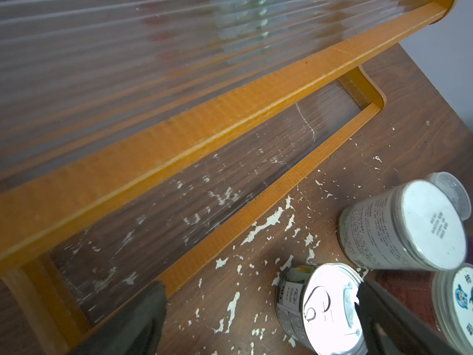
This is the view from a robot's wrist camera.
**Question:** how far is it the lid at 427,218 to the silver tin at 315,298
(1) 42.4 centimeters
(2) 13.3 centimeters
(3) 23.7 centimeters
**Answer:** (2) 13.3 centimeters

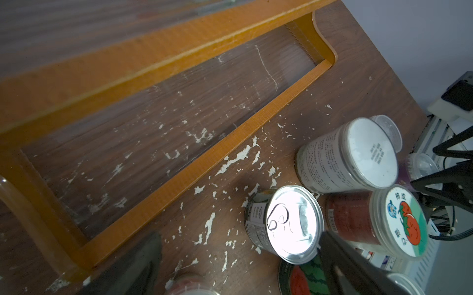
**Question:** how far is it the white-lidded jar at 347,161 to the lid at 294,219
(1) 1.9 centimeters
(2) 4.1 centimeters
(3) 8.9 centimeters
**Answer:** (3) 8.9 centimeters

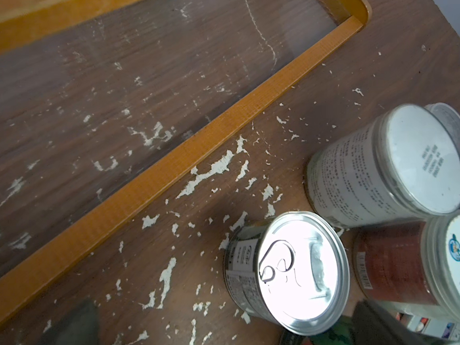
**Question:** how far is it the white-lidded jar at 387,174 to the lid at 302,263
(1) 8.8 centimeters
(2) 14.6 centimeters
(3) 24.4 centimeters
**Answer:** (1) 8.8 centimeters

